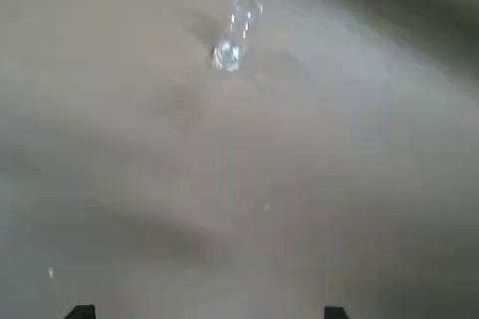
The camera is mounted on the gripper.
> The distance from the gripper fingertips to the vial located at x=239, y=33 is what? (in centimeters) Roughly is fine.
I estimate 29 cm.
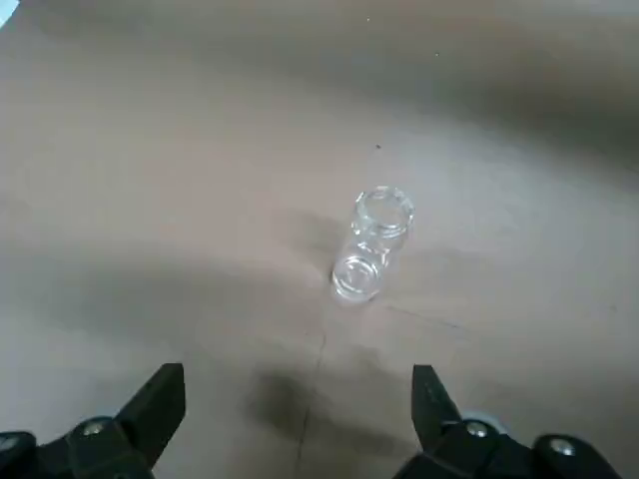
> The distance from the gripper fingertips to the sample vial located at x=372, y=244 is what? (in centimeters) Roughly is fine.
I estimate 8 cm.
